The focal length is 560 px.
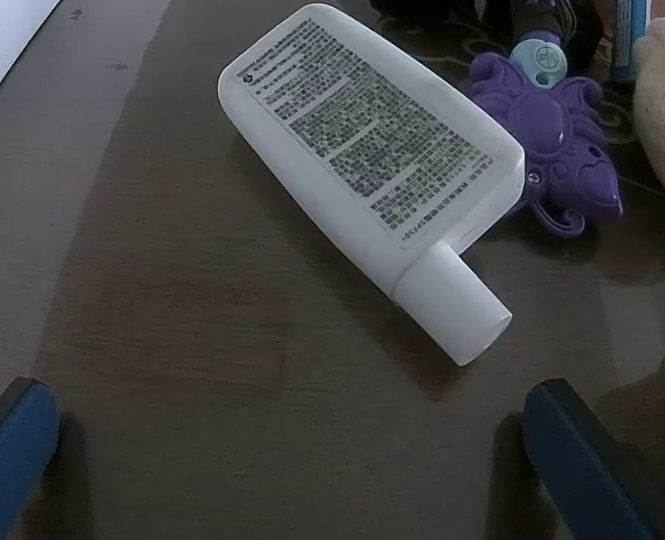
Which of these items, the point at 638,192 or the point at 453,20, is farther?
the point at 453,20

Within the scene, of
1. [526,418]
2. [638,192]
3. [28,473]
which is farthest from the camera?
[638,192]

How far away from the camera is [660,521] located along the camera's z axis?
68 millimetres

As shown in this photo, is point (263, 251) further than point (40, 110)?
No

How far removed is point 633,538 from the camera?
7.0cm

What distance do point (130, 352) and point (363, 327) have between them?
5.5cm

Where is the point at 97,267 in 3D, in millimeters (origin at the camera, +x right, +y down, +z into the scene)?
(-60, 0, 136)

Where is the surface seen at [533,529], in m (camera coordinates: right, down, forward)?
(0.043, 0.055, 0.105)

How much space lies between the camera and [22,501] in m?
0.090

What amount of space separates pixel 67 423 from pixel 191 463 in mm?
30

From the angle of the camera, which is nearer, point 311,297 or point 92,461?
point 92,461

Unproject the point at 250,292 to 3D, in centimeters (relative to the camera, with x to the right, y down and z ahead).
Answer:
(-2.0, 0.5, 13.5)

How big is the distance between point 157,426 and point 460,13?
20.0 centimetres

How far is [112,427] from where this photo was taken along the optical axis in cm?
11.3

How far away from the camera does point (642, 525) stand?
0.227 feet

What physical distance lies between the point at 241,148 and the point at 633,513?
139 mm

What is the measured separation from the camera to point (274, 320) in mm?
131

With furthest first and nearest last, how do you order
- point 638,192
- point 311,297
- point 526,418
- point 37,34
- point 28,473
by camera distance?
point 37,34 → point 638,192 → point 311,297 → point 526,418 → point 28,473

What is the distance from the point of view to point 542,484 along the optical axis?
4.36 inches

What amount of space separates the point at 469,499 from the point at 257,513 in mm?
44

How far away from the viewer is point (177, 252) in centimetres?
14.1

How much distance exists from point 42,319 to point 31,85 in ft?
0.346

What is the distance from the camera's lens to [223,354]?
4.92 inches
